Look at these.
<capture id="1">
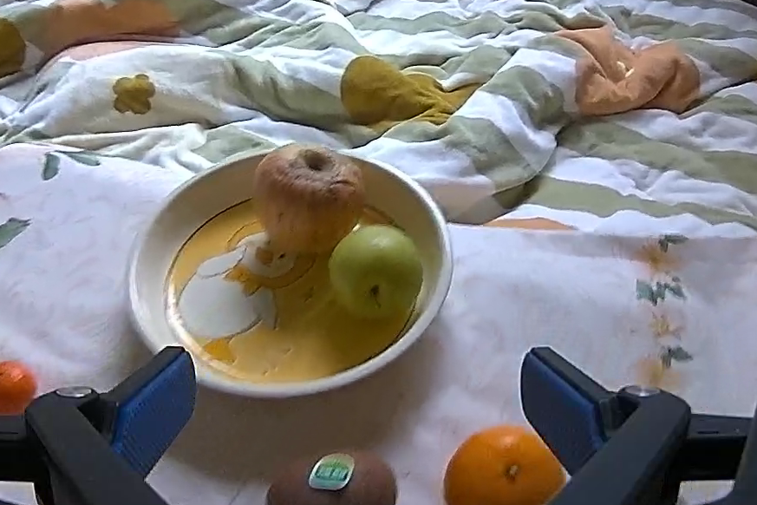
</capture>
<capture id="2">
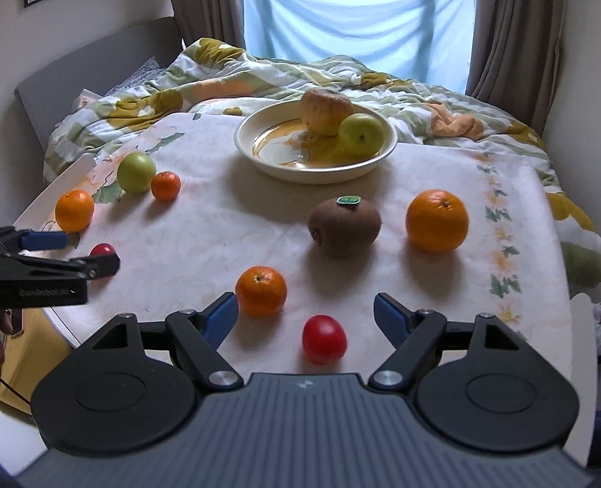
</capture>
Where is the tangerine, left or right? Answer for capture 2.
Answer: left
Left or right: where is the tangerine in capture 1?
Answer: right
